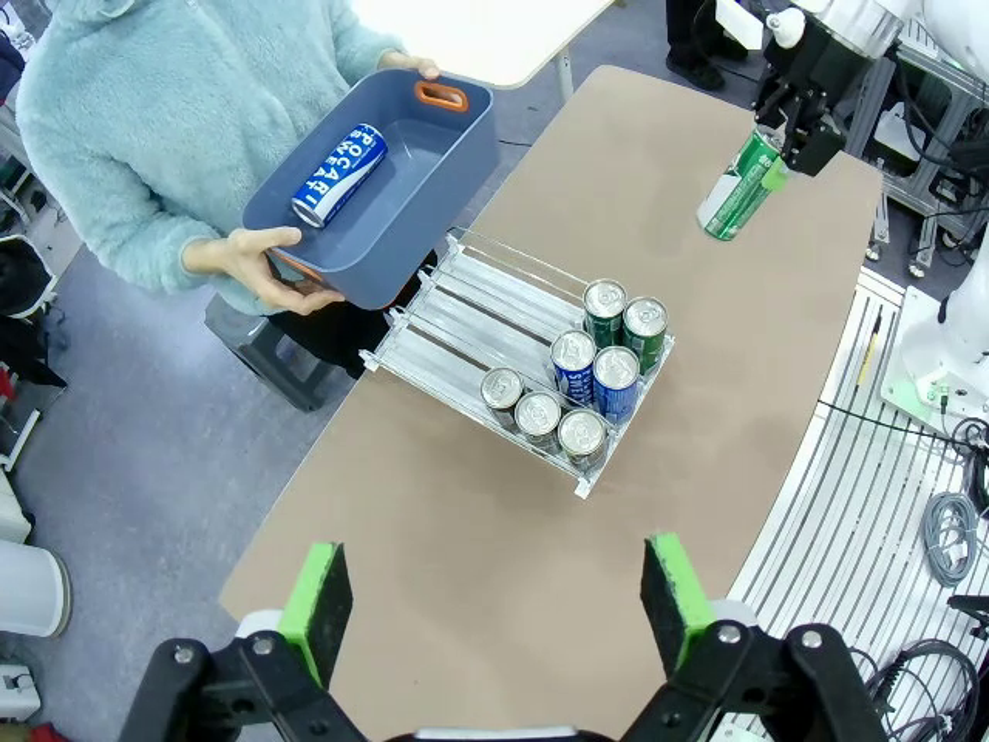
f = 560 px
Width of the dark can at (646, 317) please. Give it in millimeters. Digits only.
45

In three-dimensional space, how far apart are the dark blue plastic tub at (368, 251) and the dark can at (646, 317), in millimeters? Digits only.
316

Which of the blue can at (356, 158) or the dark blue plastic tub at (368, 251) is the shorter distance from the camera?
dark blue plastic tub

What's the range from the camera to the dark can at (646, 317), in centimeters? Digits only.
61.9

